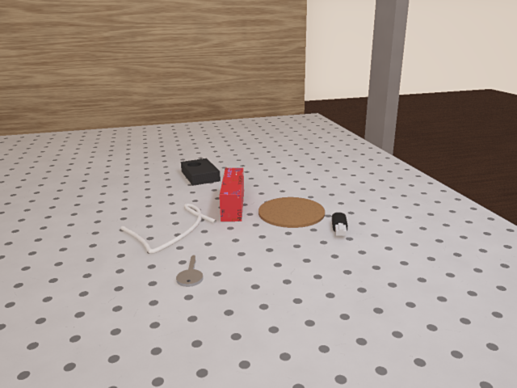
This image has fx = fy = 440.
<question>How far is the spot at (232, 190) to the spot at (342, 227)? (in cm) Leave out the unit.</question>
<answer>14.2</answer>
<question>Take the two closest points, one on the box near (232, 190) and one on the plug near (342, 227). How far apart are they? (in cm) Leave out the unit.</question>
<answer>11.1</answer>
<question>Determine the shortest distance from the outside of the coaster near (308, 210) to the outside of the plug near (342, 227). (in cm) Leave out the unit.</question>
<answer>1.3</answer>
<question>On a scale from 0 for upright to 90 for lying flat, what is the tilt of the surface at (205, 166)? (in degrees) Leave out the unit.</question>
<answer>90</answer>
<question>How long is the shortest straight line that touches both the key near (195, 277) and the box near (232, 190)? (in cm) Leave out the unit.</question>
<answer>8.7</answer>
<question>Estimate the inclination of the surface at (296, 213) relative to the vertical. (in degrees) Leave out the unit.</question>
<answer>90</answer>
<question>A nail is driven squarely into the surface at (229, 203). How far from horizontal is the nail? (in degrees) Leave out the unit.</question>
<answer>0</answer>
